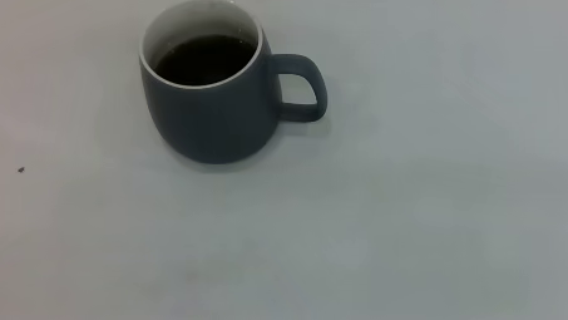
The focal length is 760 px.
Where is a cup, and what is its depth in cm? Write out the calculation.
Location: (218, 121)
Edge pixels: (186, 1), (262, 145)
Apparent size = sqrt((262 - 186)**2 + (145 - 1)**2) = 163 px
Physical size ~ 11.5 cm
Distance = focal length * physical size / apparent size = 760 * 11.5 / 163 = 53.6 cm
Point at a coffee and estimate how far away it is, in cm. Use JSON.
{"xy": [205, 60], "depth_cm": 56.1}
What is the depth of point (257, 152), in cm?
57.1
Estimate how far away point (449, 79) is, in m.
0.609
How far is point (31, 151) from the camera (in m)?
0.569
